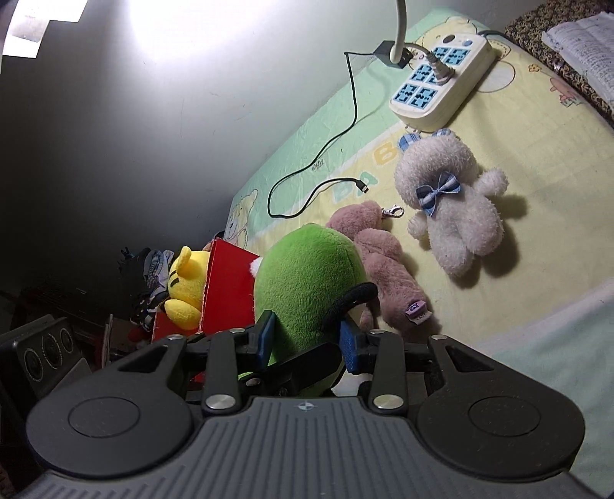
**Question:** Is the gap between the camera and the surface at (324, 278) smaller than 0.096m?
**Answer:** no

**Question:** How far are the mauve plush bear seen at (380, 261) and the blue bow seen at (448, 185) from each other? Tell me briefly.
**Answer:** Around 0.092m, point to point.

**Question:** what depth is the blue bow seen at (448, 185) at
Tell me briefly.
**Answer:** Looks like 0.208m.

